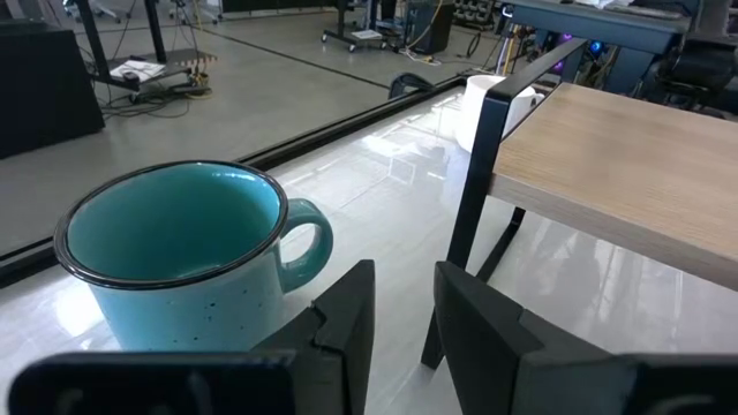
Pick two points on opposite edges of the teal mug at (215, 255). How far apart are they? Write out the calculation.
Physical size: about 14.6 cm
Opposite edges: (57, 255), (329, 255)
Size in pixels = 329 - 57 = 272 px
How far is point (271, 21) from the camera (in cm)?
392.9
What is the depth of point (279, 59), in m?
2.945
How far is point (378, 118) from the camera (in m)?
0.575
